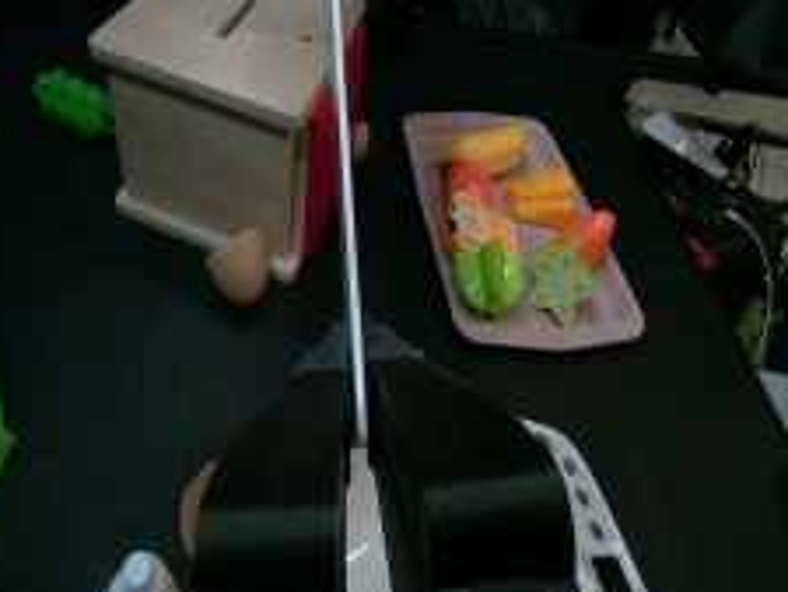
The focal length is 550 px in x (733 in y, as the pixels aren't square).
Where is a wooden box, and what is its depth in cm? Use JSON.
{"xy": [215, 71], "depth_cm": 34.2}
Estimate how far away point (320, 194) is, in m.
0.40
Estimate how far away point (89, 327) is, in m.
0.36
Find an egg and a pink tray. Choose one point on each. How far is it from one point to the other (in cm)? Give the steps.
Egg: at (243, 267), depth ≈ 35.9 cm
Pink tray: at (614, 317), depth ≈ 42.1 cm
Offset across the image ≈ 27.6 cm
Depth offset = 42.1 - 35.9 = 6.2 cm
Total distance = √(offset across the image² + depth offset²) = √(27.6² + 6.2²) = 28.3 cm
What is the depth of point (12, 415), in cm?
31.6
